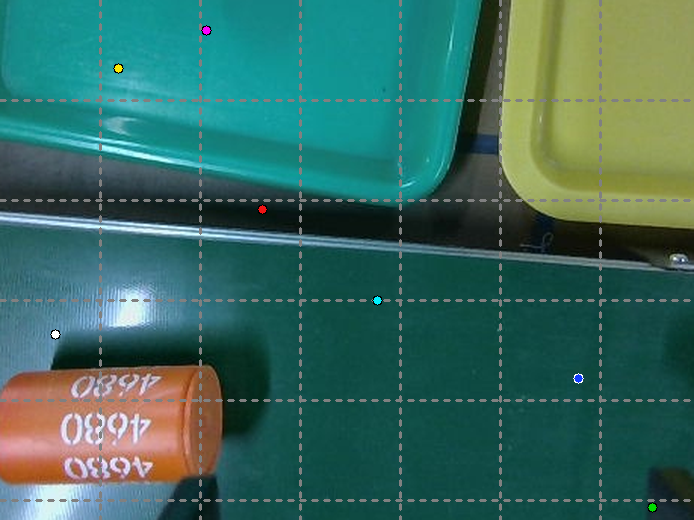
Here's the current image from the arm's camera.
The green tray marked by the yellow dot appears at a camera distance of 354 millimeters.
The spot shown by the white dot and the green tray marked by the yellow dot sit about 136 millimeters from each other.
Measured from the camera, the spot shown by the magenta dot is 348 millimeters away.
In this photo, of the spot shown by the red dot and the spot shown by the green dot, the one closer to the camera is the spot shown by the green dot.
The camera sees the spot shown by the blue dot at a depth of 292 millimeters.
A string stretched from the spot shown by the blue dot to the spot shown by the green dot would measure 155 millimeters.
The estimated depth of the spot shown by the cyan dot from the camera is 293 millimeters.
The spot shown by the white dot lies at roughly 308 millimeters from the camera.
